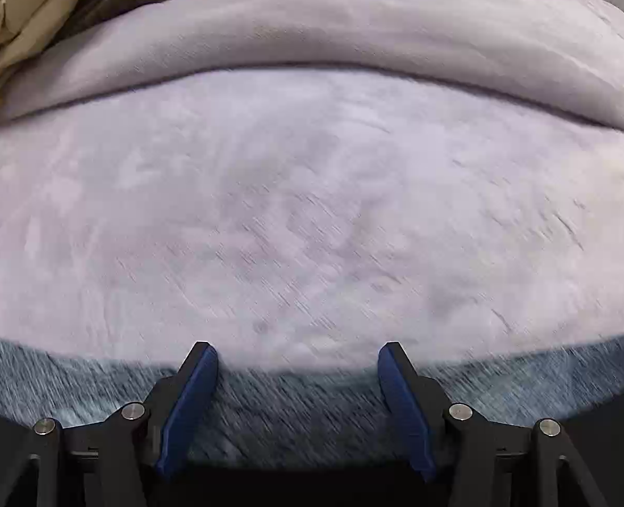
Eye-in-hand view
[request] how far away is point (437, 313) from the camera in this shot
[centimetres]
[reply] Around 11.0 centimetres.
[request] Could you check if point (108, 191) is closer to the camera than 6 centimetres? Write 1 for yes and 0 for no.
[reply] 0
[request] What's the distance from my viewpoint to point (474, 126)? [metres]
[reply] Around 0.144 metres.
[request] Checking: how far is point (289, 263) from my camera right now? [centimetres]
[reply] Around 11.6 centimetres.
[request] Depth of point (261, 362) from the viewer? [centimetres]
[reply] Around 10.4 centimetres.
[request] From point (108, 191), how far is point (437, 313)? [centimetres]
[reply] Around 15.4 centimetres.
